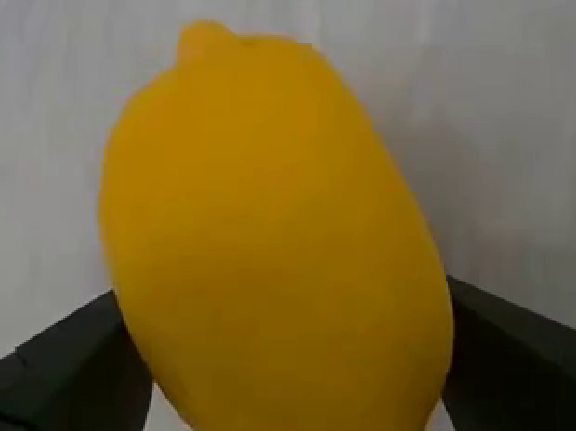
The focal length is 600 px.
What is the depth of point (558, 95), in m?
0.104
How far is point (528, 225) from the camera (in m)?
0.105
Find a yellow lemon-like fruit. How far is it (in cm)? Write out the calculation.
Position in the image: (277, 272)
Opposite edges: (129, 326), (405, 188)
Apparent size = sqrt((405 - 129)^2 + (326 - 188)^2) = 309 px
True size ≈ 4.2 cm
Distance = focal length * true size / apparent size = 600 * 4.2 / 309 = 8.2 cm
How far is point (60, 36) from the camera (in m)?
0.125
